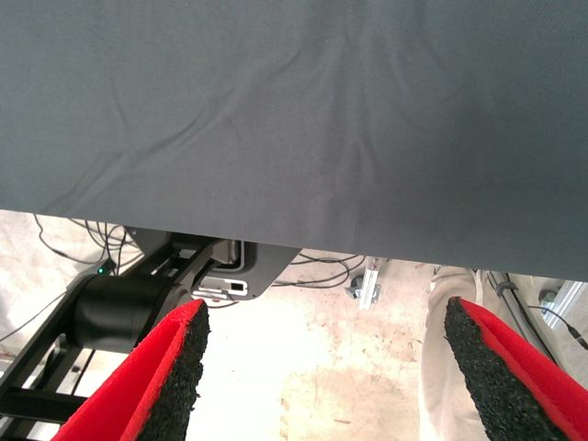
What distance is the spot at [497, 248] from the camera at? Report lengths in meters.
Roughly 0.247 meters.
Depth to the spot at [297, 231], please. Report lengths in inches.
I'd say 10.3 inches.
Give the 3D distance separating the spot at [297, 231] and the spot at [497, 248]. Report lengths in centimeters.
Approximately 14.2 centimeters.
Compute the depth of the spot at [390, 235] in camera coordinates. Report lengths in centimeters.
The camera is 25.3 centimeters from the spot at [390, 235].
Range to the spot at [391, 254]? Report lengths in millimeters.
Roughly 261 millimeters from the viewpoint.
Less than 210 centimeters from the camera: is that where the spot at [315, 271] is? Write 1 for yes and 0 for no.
1
